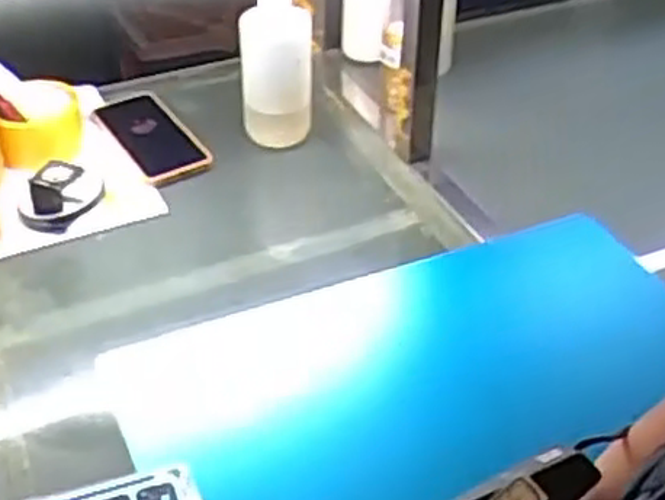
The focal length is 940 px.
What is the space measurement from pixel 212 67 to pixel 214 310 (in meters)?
0.42

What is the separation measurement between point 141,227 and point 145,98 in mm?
242

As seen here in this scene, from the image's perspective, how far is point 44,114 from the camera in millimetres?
985

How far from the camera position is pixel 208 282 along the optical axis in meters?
0.86

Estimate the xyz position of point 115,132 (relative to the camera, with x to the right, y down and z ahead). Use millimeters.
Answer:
(-240, -129, 1026)

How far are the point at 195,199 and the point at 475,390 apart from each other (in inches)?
14.67

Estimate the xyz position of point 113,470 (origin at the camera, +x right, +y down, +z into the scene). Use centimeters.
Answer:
(-16.3, 16.4, 70.6)

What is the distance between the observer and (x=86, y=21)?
3.441ft

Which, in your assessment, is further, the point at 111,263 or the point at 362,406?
the point at 362,406

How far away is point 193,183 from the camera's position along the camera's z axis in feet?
3.16

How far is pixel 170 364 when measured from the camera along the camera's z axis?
36.85 inches

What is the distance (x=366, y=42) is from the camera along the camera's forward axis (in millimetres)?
1247

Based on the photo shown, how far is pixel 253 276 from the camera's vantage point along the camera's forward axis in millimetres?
872

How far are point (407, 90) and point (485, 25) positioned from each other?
0.38 m

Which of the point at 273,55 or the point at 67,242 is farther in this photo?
the point at 273,55

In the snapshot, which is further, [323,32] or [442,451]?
[323,32]

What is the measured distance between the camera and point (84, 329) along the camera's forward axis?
0.80 m

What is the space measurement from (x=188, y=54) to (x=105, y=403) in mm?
472

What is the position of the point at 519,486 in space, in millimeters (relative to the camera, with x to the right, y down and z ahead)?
(80, 101, 412)

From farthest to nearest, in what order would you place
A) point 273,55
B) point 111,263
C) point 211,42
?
point 211,42
point 273,55
point 111,263

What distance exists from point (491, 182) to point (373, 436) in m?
0.31

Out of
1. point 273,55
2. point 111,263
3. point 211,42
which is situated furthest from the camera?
point 211,42

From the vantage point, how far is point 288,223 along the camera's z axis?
0.92 m
